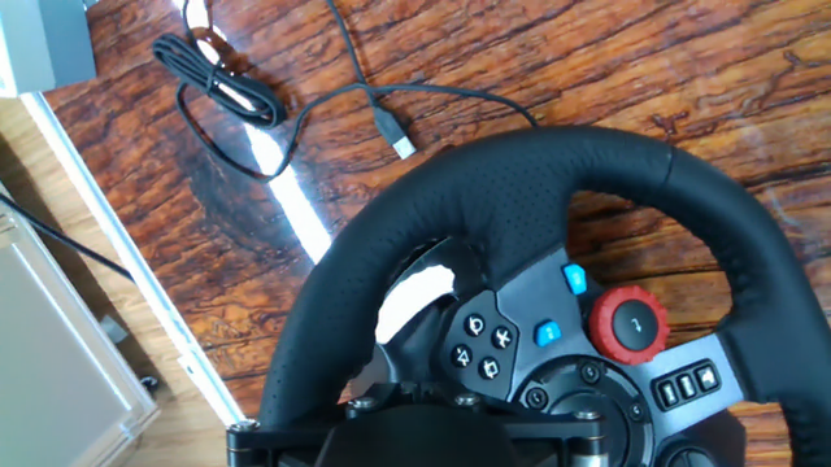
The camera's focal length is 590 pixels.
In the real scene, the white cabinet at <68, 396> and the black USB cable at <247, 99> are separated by 182.2cm, point to point.
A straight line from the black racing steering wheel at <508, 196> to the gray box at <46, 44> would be 37.7cm long.
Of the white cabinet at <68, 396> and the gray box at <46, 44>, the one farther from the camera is the white cabinet.
